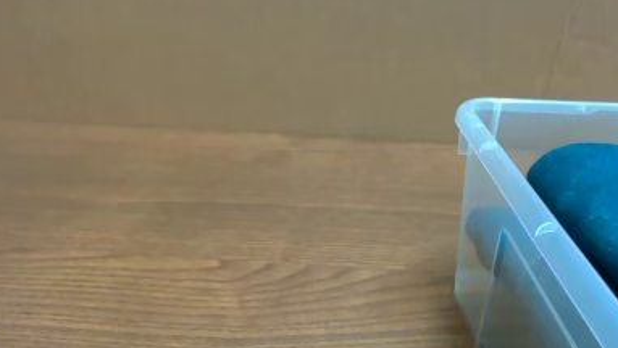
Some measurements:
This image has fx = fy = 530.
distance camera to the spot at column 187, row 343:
322 mm
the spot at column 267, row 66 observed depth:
593 mm
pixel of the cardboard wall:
column 213, row 13
